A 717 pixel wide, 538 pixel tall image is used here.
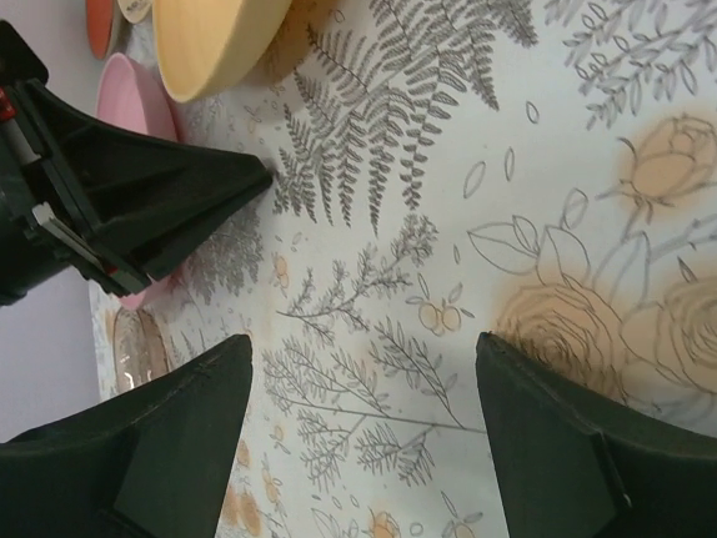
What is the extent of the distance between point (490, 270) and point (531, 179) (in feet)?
0.10

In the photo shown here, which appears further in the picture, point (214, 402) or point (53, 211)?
point (53, 211)

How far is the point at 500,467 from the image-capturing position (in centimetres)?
12.1

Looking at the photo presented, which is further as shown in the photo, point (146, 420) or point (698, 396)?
point (698, 396)

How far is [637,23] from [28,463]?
141 mm

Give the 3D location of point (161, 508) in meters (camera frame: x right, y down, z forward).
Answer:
(-0.035, 0.042, 0.085)

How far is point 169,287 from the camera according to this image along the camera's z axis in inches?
15.91

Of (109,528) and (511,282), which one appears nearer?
(109,528)

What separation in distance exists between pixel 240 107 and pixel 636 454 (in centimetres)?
26.6

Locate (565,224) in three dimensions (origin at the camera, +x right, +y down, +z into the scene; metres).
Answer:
(0.055, -0.012, 0.130)

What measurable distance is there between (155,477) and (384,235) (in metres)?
0.12

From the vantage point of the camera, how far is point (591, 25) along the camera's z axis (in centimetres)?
12.1

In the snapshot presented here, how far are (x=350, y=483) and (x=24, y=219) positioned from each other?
17.6 centimetres

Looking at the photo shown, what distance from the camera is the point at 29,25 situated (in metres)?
0.59

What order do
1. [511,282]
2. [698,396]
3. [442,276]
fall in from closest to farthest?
[698,396] → [511,282] → [442,276]

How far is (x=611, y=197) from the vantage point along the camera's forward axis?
12.0 centimetres

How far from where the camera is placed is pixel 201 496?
105 millimetres

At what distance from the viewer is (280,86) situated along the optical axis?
241mm

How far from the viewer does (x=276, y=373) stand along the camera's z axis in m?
0.27

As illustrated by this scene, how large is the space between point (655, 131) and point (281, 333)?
0.637 ft

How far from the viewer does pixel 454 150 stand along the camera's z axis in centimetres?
15.9

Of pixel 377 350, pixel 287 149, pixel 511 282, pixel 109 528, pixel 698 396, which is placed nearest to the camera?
pixel 109 528

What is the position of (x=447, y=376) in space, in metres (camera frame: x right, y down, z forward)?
(0.031, 0.037, 0.167)
